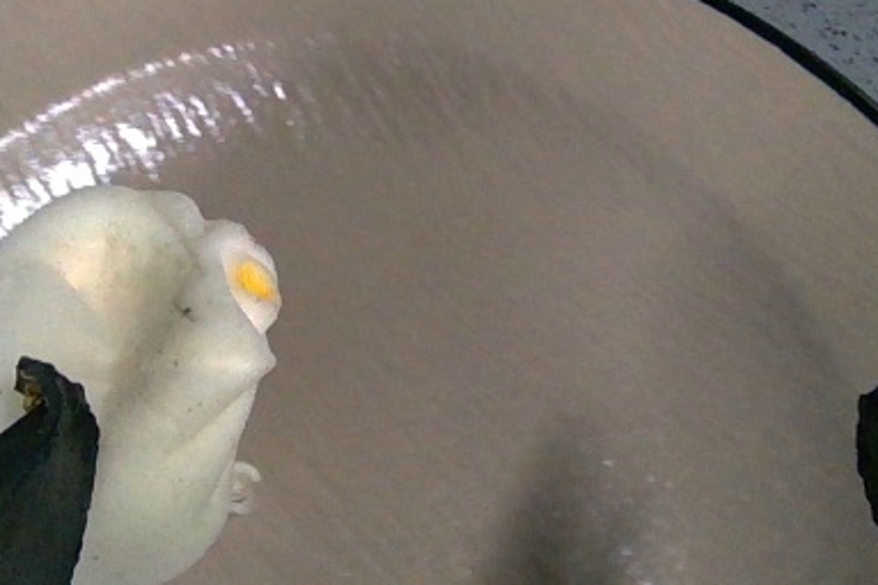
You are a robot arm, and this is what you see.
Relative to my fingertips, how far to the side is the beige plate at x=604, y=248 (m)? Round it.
Right 0.03 m.

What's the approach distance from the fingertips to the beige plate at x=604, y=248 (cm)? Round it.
Roughly 6 cm.

